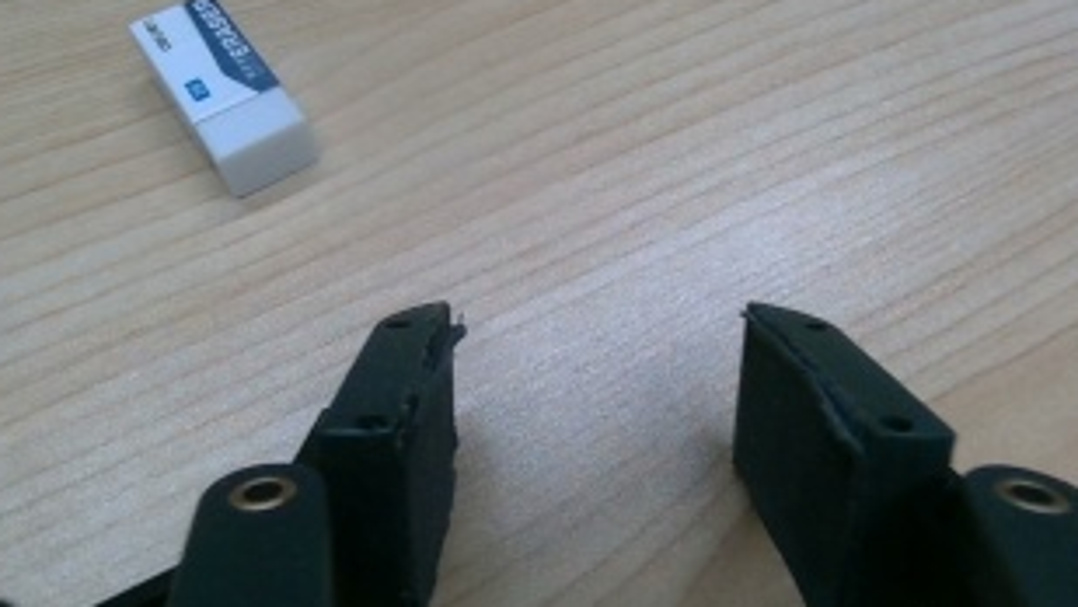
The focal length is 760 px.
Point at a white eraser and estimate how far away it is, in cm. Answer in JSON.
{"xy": [221, 85], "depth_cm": 13.4}
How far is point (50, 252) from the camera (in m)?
0.130
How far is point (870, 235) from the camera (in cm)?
13.0
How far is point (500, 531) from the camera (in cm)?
10.5
